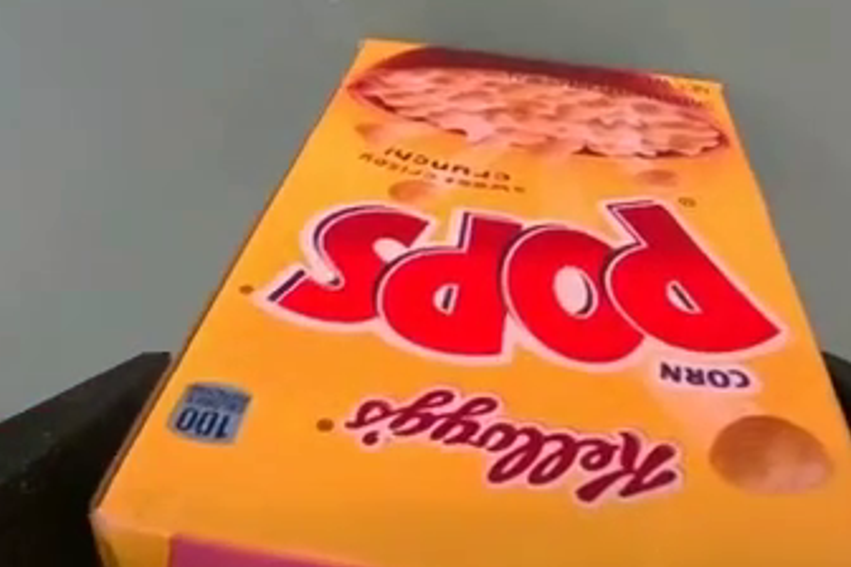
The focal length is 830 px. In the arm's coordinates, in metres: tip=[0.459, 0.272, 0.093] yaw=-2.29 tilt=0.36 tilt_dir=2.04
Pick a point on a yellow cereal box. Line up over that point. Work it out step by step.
Yellow cereal box: pixel (485, 497)
Spot straight below the gripper: (526, 91)
Error right in the image ≈ -0.001 m
Error up in the image ≈ 0.022 m, ignoring height (the point only appears below the landing spot because of the viewpoint)
Image right, in the arm's axes = (cos(yaw), sin(yaw)) = (cos(-2.29), sin(-2.29)) = (-0.659, -0.752)
Image up, in the arm's axes = (-sin(yaw), cos(yaw)) = (0.752, -0.659)
Move = error right × image right + error up × image up = -0.001 × (-0.659, -0.752) + 0.022 × (0.752, -0.659) = (0.017, -0.014) m
Target = tip + move = (0.459, 0.272) + (0.017, -0.014) = (0.476, 0.258) m
Length of the move = √(0.017² + (-0.014)²) = 0.022 m
Lined up to begin with (within 0.02 m)? 0.022 ≥ 0.02, so no
